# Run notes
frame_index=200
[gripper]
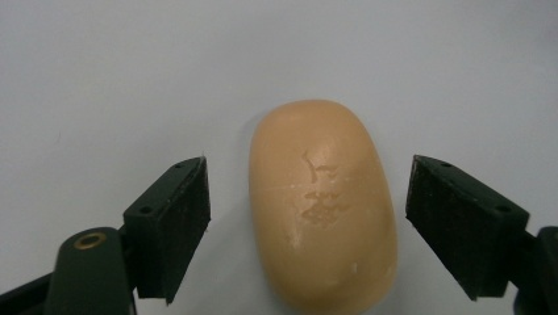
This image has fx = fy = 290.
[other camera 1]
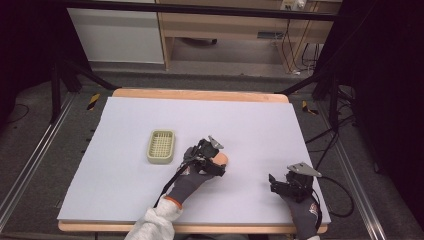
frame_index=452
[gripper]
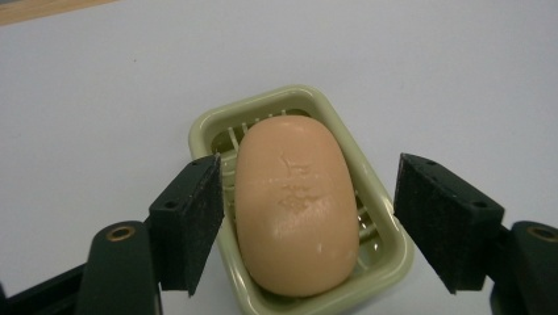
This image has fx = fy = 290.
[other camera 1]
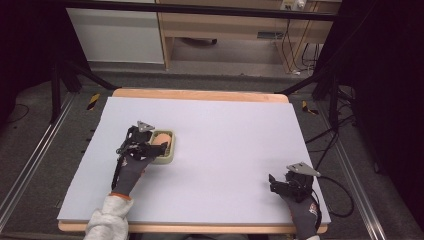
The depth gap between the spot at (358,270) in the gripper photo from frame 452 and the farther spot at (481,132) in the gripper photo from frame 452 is 2.5 inches.
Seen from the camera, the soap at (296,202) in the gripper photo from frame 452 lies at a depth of 4.6 inches.
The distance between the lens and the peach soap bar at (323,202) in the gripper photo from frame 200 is 4.3 inches.
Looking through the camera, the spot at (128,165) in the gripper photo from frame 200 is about 5.7 inches away.
